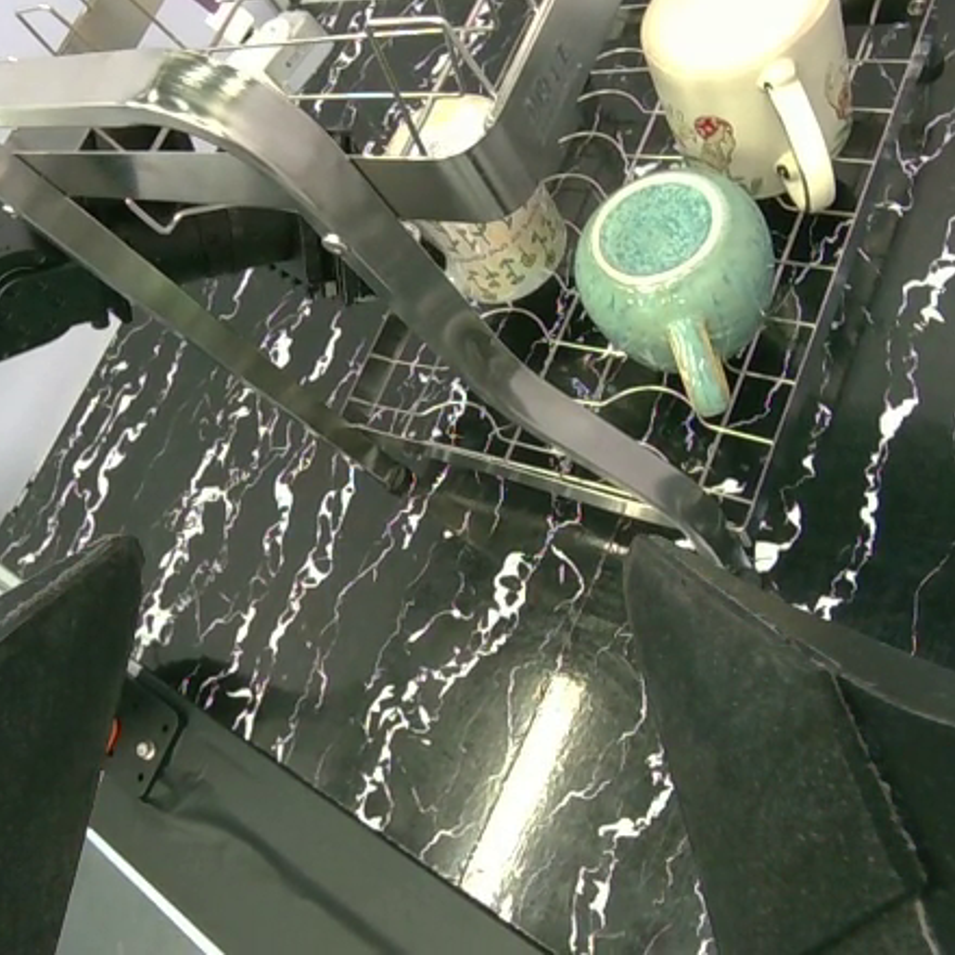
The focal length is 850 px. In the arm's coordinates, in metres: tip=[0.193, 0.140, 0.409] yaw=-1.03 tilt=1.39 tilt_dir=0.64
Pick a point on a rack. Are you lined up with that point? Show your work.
Rack: at (552, 129)
Spot straight below the gripper: (746, 780)
Gap right in the image: about 0.030 m, after correcting for the viewing angle (in raw pixels, the point is left of the landing spot)
Gap up in the image: about 0.135 m
Image right, in the arm's axes = (cos(yaw), sin(yaw)) = (cos(-1.03), sin(-1.03)) = (0.515, -0.857)
Image up, in the arm's axes = (-sin(yaw), cos(yaw)) = (0.857, 0.515)
Move = gap right * image right + gap up * image up = 0.030 * (0.515, -0.857) + 0.135 * (0.857, 0.515) = (0.131, 0.044) m
Goal = tip + move = (0.193, 0.140) + (0.131, 0.044) = (0.324, 0.184) m
Length of the move = sqrt(0.131^2 + 0.044^2) = 0.138 m
Lined up (within 0.02 m)? 0.138 >= 0.02, so no
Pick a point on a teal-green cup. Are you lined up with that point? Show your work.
Teal-green cup: at (673, 259)
Spot straight below the gripper: (746, 780)
Gap right in the image: about 0.033 m, after correcting for the viewing angle (in raw pixels, the point is left of the landing spot)
Gap up in the image: about 0.243 m
Image right, in the arm's axes = (cos(yaw), sin(yaw)) = (cos(-1.03), sin(-1.03)) = (0.515, -0.857)
Image up, in the arm's axes = (-sin(yaw), cos(yaw)) = (0.857, 0.515)
Move = gap right * image right + gap up * image up = 0.033 * (0.515, -0.857) + 0.243 * (0.857, 0.515) = (0.225, 0.097) m
Goal = tip + move = (0.193, 0.140) + (0.225, 0.097) = (0.418, 0.237) m
Length of the move = sqrt(0.225^2 + 0.097^2) = 0.245 m
Lined up (within 0.02 m)? 0.245 >= 0.02, so no
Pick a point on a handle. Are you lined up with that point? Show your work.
Handle: at (804, 168)
Spot straight below the gripper: (746, 780)
Gap right in the image: about 0.105 m
Gap up in the image: about 0.290 m
Image right, in the arm's axes = (cos(yaw), sin(yaw)) = (cos(-1.03), sin(-1.03)) = (0.515, -0.857)
Image up, in the arm's axes = (-sin(yaw), cos(yaw)) = (0.857, 0.515)
Move = gap right * image right + gap up * image up = 0.105 * (0.515, -0.857) + 0.290 * (0.857, 0.515) = (0.303, 0.059) m
Goal = tip + move = (0.193, 0.140) + (0.303, 0.059) = (0.496, 0.199) m
Length of the move = sqrt(0.303^2 + 0.059^2) = 0.309 m
Lined up (within 0.02 m)? 0.309 >= 0.02, so no
